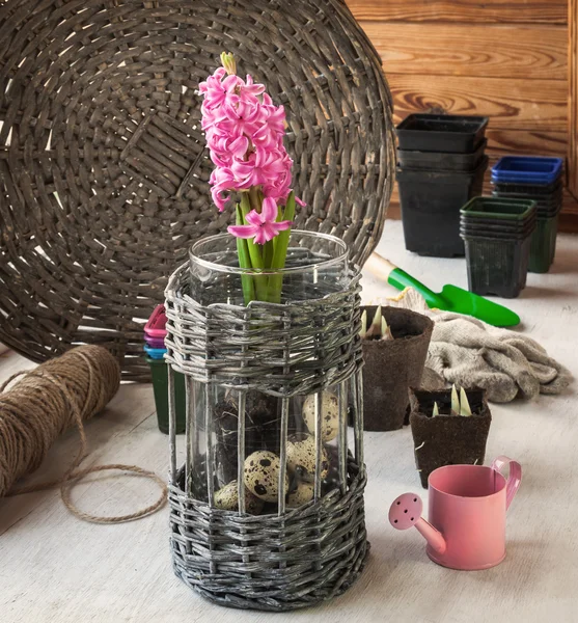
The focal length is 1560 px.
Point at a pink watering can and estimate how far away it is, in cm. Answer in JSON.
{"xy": [463, 513], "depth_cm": 100.6}
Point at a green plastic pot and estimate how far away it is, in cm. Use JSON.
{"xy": [163, 395], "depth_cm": 119.2}
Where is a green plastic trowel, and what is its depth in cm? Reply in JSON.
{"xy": [445, 295], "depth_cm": 142.5}
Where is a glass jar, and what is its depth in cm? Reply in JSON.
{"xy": [266, 375], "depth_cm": 94.9}
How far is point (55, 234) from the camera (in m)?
1.246
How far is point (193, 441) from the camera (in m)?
1.006
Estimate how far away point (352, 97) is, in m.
1.254
